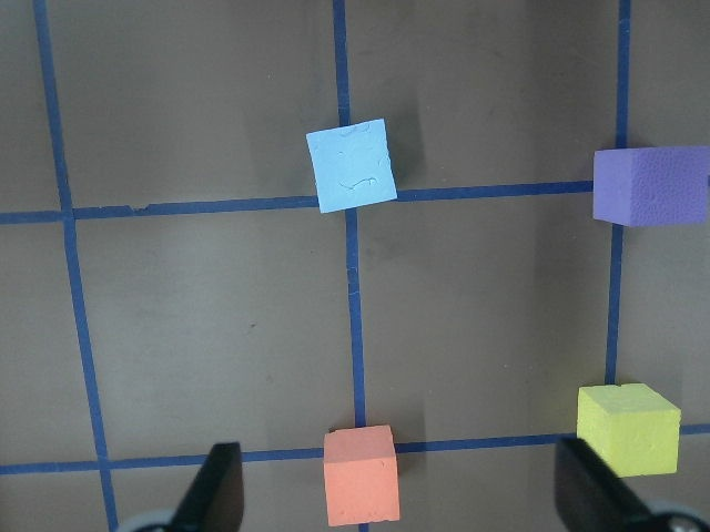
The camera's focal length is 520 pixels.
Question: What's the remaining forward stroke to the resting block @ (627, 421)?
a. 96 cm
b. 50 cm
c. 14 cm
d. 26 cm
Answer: d

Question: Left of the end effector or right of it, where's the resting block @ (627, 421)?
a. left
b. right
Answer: b

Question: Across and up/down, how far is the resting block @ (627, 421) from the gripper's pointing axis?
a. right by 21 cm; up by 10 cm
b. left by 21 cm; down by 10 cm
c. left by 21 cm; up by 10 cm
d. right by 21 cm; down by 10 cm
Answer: d

